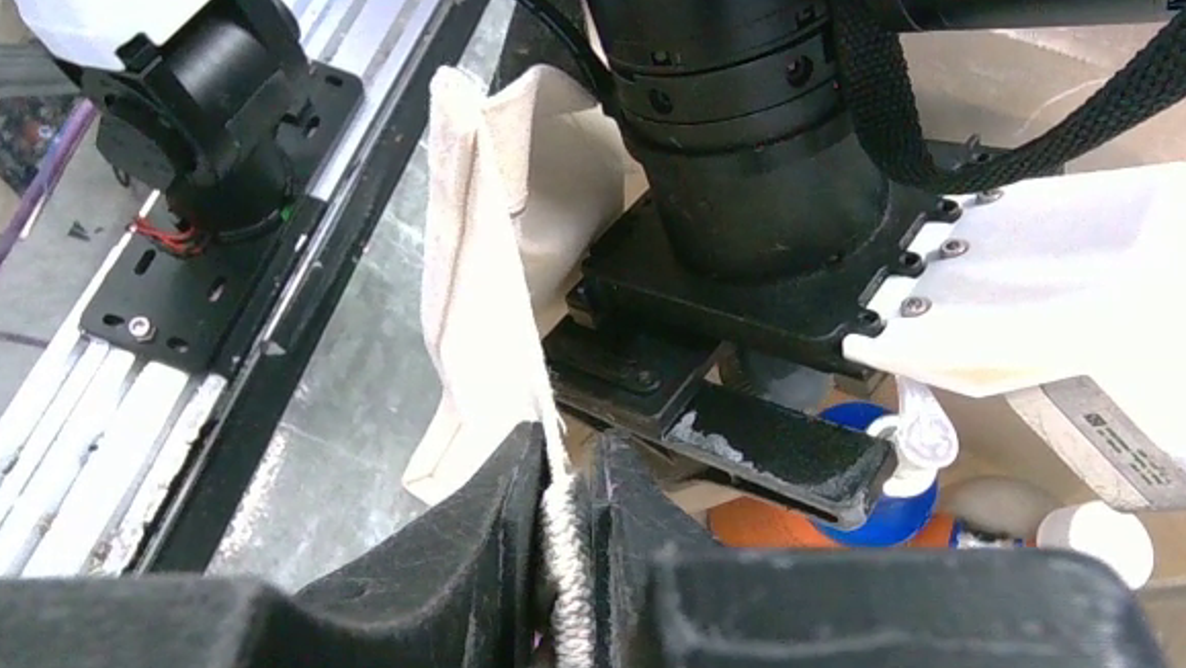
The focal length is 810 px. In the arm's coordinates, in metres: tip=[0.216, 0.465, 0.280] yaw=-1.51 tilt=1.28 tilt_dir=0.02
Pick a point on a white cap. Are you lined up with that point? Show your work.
White cap: pixel (1090, 529)
Where the gripper would land, going straight down: (517, 589)
Error right in the image ≈ 0.183 m
Error up in the image ≈ 0.005 m
Image right, in the arm's axes = (cos(yaw), sin(yaw)) = (cos(-1.51), sin(-1.51)) = (0.061, -0.998)
Image up, in the arm's axes = (-sin(yaw), cos(yaw)) = (0.998, 0.061)
Move = error right × image right + error up × image up = 0.183 × (0.061, -0.998) + 0.005 × (0.998, 0.061) = (0.016, -0.182) m
New position = tip + move = (0.216, 0.465) + (0.016, -0.182) = (0.232, 0.283) m
Distance to move = √(0.016² + (-0.182)²) = 0.183 m
Lined up (within 0.02 m)? 0.183 ≥ 0.02, so no
